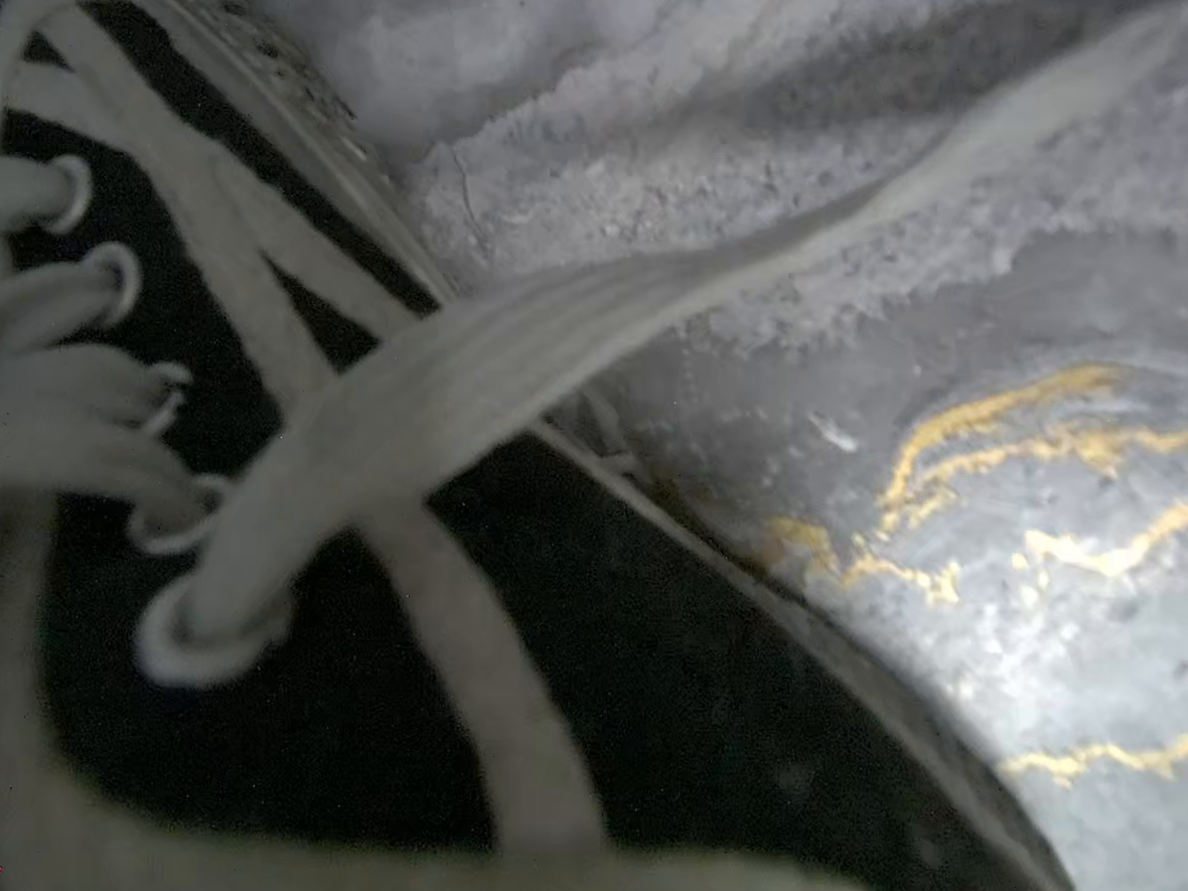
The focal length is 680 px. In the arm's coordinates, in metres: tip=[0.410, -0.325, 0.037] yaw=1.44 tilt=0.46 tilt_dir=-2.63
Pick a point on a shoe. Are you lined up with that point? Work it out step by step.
Shoe: pixel (381, 718)
Spot straight below the gripper: (536, 668)
Gap right in the picture: about -0.001 m
Gap up in the picture: about 0.024 m (as if seen from straight overhead; perspective puts the point's pixel below the landing spot)
Picture right, in the arm's axes = (cos(yaw), sin(yaw)) = (cos(1.44), sin(1.44)) = (0.130, 0.991)
Picture up, in the arm's axes = (-sin(yaw), cos(yaw)) = (-0.991, 0.130)
Move = gap right * picture right + gap up * picture up = -0.001 * (0.130, 0.991) + 0.024 * (-0.991, 0.130) = (-0.024, 0.002) m
New position = tip + move = (0.410, -0.325) + (-0.024, 0.002) = (0.386, -0.323) m
Length of the move = sqrt((-0.024)^2 + 0.002^2) = 0.024 m
Lined up (within 0.02 m)? 0.024 >= 0.02, so no
